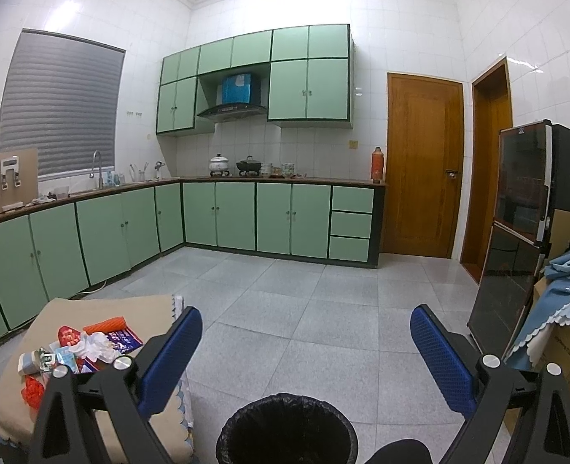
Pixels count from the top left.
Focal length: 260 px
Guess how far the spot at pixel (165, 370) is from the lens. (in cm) Approximately 7.9 centimetres.
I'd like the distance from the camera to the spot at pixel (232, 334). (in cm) Estimated at 139.3 centimetres.
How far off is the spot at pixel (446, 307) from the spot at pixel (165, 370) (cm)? I'd say 199.1 centimetres.
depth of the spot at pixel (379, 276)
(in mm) Estimated at 2161 millimetres.
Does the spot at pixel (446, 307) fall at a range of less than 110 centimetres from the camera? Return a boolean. false
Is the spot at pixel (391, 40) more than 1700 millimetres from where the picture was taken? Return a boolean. true
